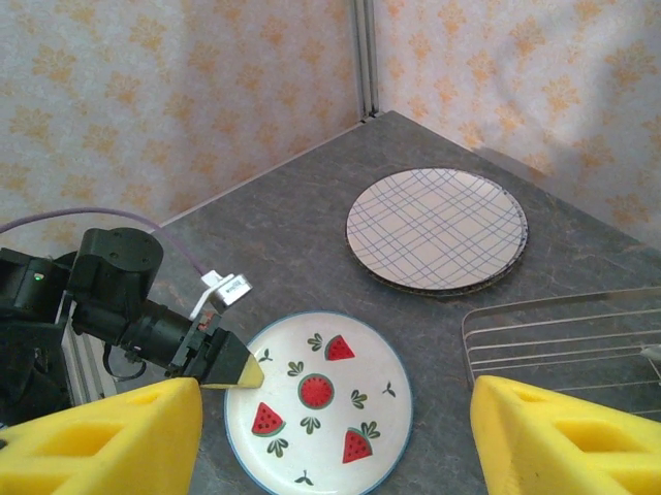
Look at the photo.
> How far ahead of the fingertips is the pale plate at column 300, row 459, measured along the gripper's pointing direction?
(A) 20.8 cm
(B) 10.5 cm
A
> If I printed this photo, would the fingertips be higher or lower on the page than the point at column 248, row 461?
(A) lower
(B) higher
B
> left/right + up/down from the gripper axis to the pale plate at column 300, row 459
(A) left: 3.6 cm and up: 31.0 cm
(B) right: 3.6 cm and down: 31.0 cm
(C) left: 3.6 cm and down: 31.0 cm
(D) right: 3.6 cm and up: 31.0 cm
C
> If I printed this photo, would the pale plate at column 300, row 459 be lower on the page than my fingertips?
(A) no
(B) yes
B
